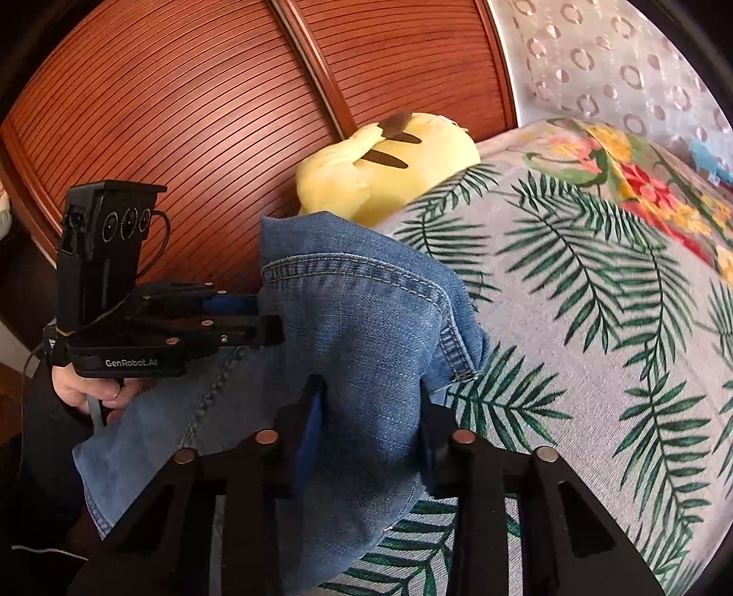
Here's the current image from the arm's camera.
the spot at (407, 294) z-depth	4.4 in
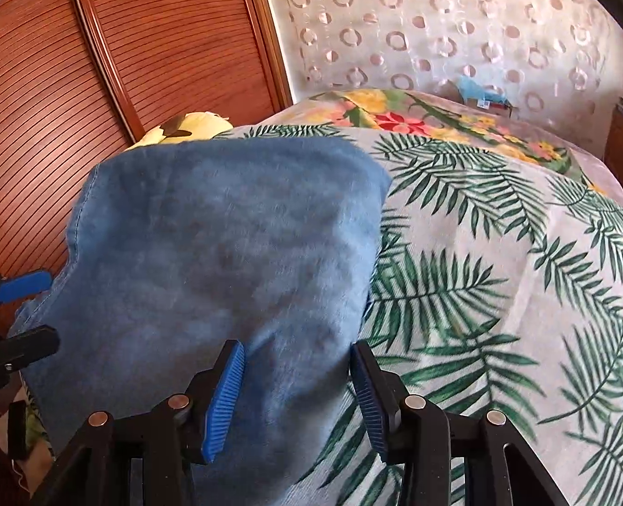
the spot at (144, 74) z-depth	23.9 in
